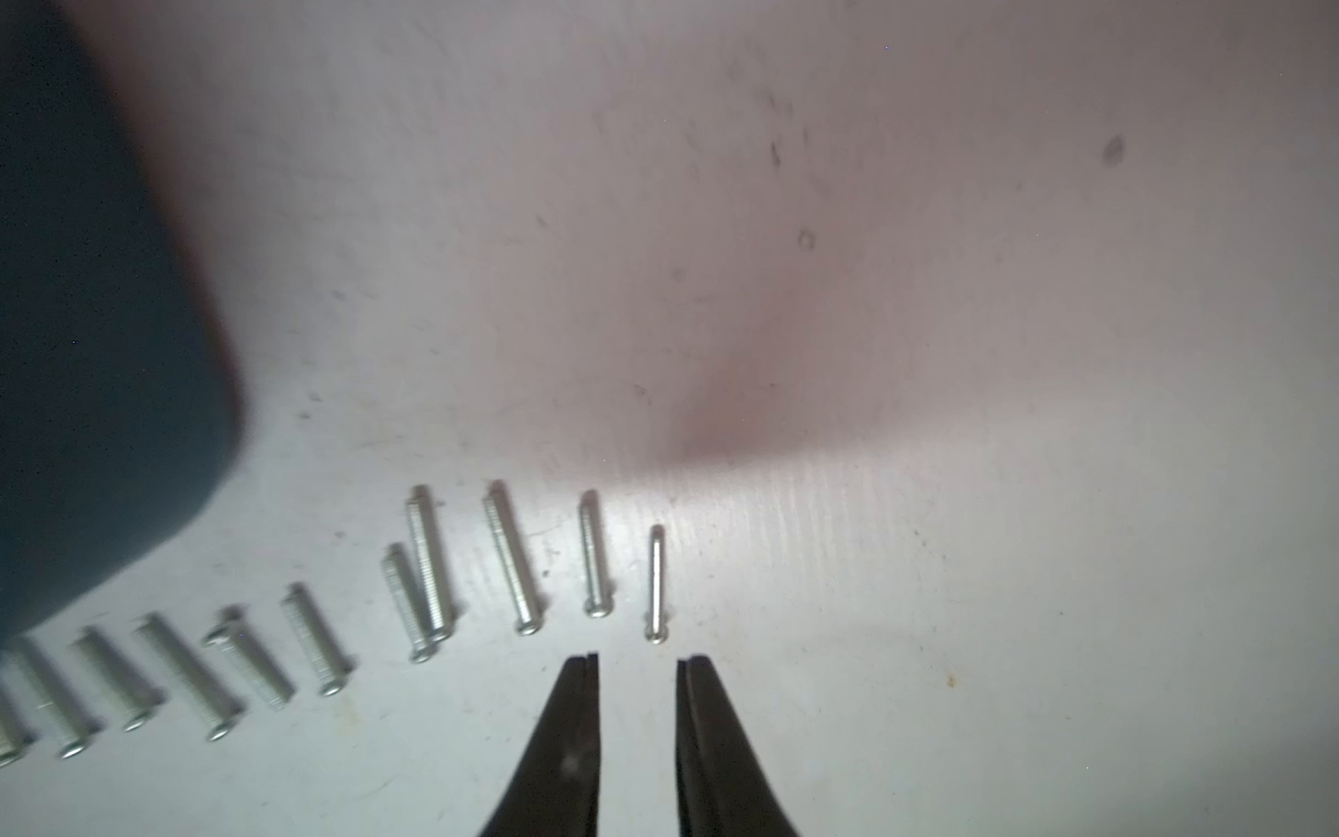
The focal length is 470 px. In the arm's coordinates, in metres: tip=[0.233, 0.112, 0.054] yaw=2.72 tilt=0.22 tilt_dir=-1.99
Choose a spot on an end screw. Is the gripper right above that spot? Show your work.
End screw: pixel (656, 579)
Going straight down, the gripper lands at: (656, 543)
Gap right in the picture ≈ 0.000 m
Gap up in the picture ≈ -0.012 m
Picture right, in the arm's axes = (cos(yaw), sin(yaw)) = (cos(2.72), sin(2.72)) = (-0.912, 0.409)
Picture up, in the arm's axes = (-sin(yaw), cos(yaw)) = (-0.409, -0.912)
Move = gap right × picture right + gap up × picture up = 0.000 × (-0.912, 0.409) + (-0.012) × (-0.409, -0.912) = (0.005, 0.011) m
Target = tip + move = (0.233, 0.112) + (0.005, 0.011) = (0.238, 0.123) m
Distance to move = √(0.005² + 0.011²) = 0.012 m
Lined up (within 0.02 m)? 0.012 < 0.02, so yes
